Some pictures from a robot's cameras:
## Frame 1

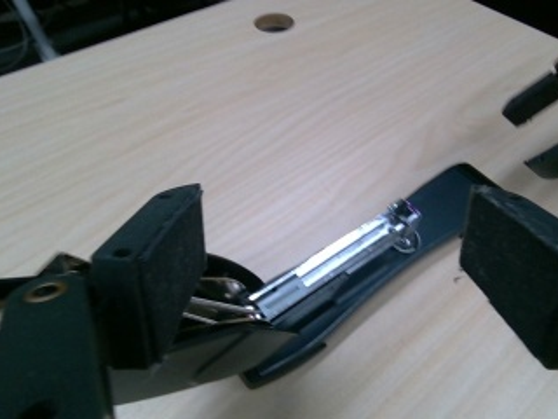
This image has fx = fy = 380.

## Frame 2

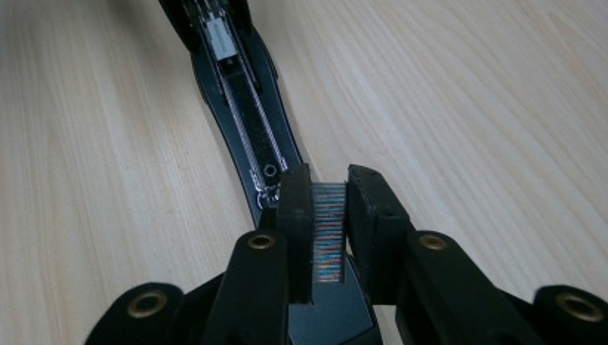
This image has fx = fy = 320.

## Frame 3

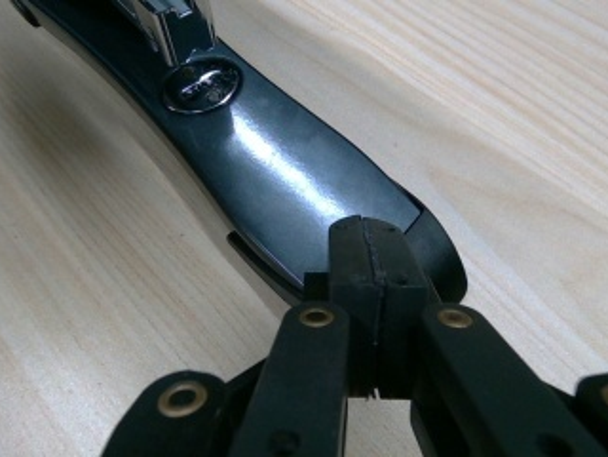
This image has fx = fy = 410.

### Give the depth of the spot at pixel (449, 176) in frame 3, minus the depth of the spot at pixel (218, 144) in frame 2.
-7.0 cm

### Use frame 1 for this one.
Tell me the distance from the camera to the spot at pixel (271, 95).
38.2 cm

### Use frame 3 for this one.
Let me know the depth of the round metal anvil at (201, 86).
13.9 cm

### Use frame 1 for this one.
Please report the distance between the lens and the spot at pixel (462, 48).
42.6 cm

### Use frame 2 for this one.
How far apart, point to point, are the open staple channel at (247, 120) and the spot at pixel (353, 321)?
12.4 cm

